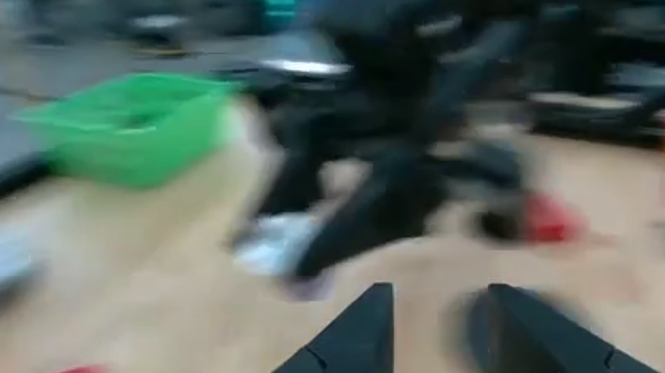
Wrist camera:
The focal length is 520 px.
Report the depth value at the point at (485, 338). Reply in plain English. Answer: The point at (485, 338) sits 0.290 meters from the camera.
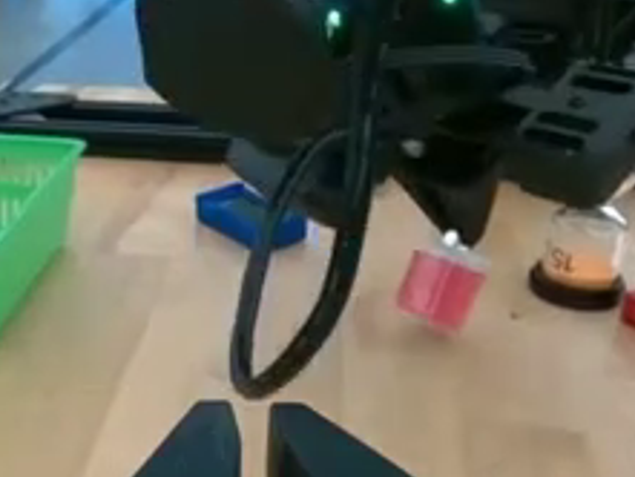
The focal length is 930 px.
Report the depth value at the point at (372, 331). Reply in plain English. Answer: The point at (372, 331) sits 0.449 meters from the camera.
